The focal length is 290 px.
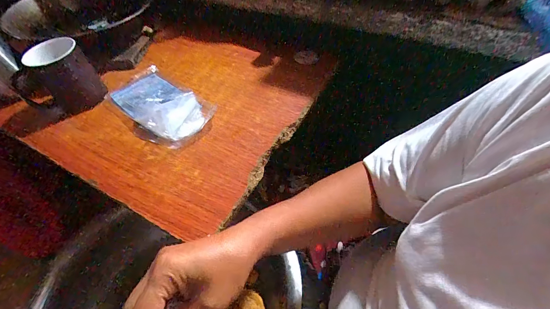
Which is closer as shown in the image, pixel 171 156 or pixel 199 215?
pixel 199 215

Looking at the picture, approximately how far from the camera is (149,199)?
377mm

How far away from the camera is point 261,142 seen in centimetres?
42.5

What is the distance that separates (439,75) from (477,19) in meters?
0.085

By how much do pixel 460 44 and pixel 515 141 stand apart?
0.950 ft

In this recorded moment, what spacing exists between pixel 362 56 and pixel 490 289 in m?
0.422

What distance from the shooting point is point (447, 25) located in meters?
0.407

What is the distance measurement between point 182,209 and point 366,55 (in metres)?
0.411

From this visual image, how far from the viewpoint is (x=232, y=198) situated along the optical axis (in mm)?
371

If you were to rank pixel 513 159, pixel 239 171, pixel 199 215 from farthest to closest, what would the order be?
pixel 239 171 > pixel 199 215 > pixel 513 159

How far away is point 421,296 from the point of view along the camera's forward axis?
240mm

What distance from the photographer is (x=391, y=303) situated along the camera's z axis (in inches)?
11.19

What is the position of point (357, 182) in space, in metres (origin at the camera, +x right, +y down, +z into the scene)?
(0.101, 0.035, 0.354)

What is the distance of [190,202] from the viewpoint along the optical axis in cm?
37.0

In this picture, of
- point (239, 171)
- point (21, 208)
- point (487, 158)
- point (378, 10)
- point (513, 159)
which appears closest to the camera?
point (513, 159)

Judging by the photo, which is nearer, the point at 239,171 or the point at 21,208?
the point at 239,171

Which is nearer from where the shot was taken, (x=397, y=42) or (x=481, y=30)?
(x=481, y=30)

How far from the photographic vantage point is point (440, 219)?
0.778 ft

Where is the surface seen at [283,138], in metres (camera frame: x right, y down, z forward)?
(0.013, -0.025, 0.439)

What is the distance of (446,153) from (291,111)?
0.252m

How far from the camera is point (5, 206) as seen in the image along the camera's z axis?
2.455ft

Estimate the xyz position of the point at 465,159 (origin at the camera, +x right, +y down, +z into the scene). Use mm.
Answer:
(154, 4, 232)

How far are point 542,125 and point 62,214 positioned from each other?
962mm
